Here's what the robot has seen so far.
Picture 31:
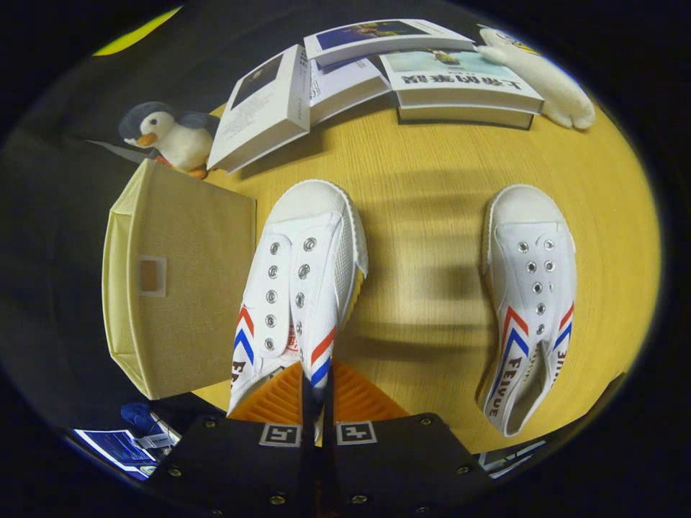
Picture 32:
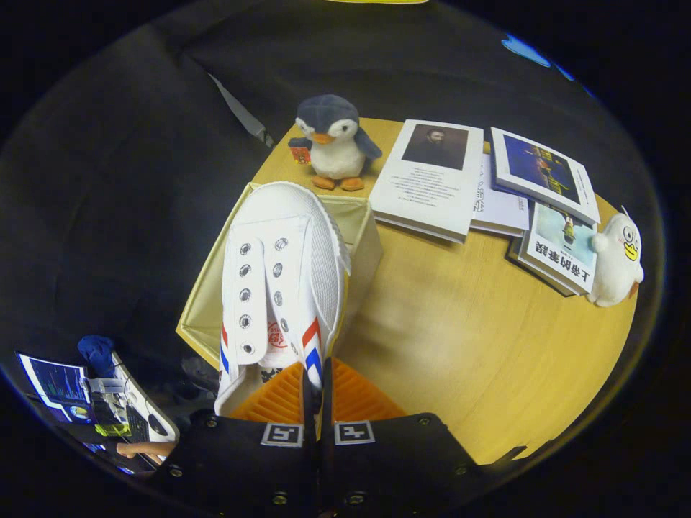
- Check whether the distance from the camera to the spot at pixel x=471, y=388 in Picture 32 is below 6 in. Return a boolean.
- false
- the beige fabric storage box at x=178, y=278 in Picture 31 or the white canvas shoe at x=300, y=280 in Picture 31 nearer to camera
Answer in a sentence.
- The white canvas shoe is closest.
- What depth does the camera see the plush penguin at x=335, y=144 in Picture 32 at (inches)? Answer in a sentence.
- That's 14.0 in.
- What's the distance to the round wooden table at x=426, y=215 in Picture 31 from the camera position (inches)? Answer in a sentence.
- It's 9.0 in away.
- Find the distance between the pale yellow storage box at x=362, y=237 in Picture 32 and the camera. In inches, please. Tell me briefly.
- Somewhere near 10.0 in.
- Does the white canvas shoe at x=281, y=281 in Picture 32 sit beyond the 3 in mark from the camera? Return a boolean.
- true
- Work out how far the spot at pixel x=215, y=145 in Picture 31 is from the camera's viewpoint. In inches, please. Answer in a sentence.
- I'd estimate 10.7 in.
